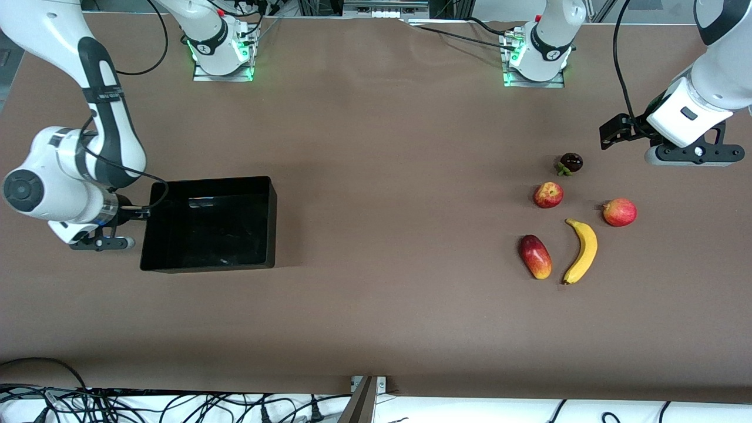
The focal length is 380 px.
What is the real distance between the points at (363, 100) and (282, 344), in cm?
76.4
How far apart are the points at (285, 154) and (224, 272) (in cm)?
39.0
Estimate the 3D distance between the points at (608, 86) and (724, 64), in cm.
90.3
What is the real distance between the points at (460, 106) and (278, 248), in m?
0.72
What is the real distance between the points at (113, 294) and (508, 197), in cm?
113.5
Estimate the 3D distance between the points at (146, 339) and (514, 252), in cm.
101.0
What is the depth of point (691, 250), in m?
1.08
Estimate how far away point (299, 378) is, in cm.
96.8
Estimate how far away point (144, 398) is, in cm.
96.0
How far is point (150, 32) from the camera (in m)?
1.31
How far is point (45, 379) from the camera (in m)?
0.97
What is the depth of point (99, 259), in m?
1.06
